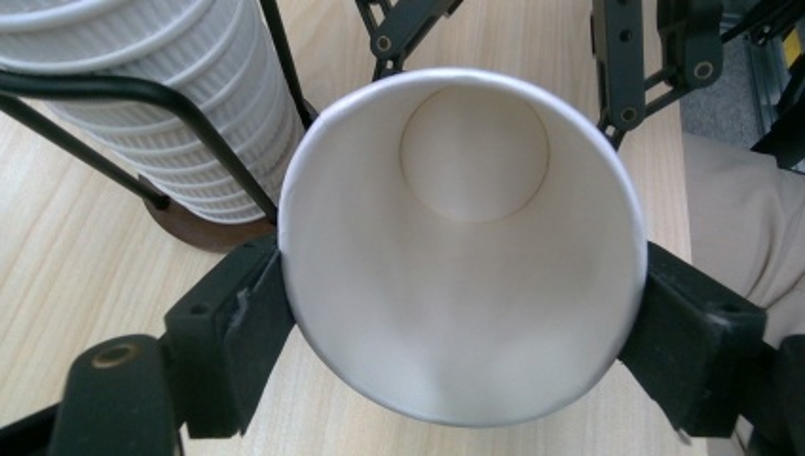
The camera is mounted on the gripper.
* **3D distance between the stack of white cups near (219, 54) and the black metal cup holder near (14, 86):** 5.1 centimeters
